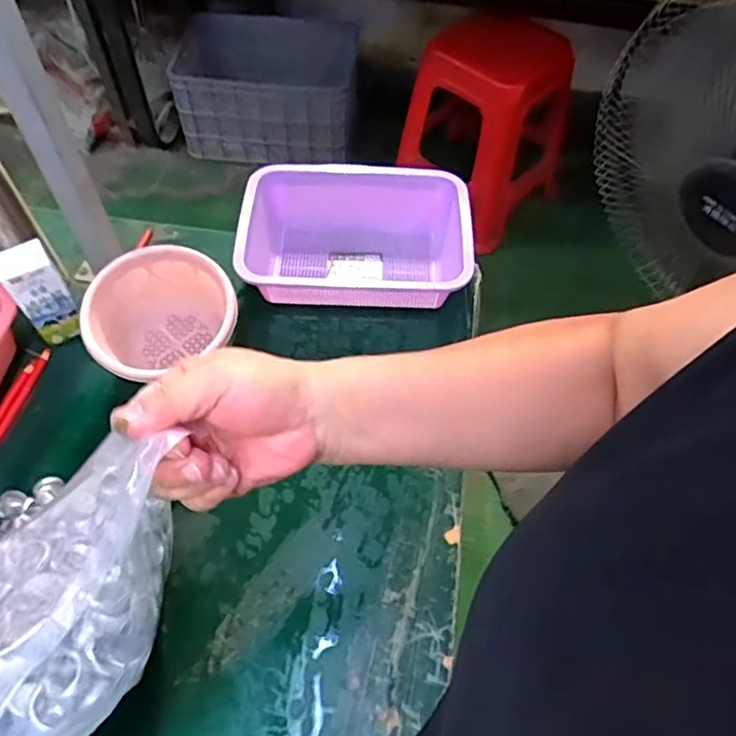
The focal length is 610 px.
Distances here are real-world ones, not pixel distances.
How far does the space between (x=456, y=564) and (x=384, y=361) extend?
0.31 metres

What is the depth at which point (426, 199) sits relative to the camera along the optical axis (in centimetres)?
76.1

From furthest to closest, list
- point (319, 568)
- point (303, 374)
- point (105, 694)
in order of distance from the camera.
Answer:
1. point (319, 568)
2. point (105, 694)
3. point (303, 374)

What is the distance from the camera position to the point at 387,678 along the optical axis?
1.732 feet

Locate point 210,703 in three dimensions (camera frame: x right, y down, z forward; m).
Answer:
(-0.133, 0.282, 0.516)

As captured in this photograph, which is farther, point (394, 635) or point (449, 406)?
point (394, 635)

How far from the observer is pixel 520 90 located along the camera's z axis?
1.35 meters

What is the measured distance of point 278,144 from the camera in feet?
5.73

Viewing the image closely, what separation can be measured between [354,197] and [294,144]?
108.9 cm

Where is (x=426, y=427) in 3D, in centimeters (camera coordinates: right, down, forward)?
(3.2, 3.3, 34.0)

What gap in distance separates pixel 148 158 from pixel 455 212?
1.33 metres

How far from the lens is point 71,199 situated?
626 millimetres

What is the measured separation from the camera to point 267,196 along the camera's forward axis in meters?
0.75

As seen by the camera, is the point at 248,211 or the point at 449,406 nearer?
the point at 449,406

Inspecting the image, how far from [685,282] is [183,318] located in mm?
602

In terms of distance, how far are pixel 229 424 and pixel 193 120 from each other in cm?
166.2

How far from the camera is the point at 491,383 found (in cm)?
34.6

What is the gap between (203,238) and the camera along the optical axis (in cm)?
79.3

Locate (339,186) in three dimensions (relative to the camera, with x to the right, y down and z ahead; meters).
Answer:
(-0.035, -0.224, 0.758)

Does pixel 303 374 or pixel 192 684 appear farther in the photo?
pixel 192 684

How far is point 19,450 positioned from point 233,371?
44.9 centimetres

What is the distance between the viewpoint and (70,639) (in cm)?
35.9

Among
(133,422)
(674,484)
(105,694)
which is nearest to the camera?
(674,484)
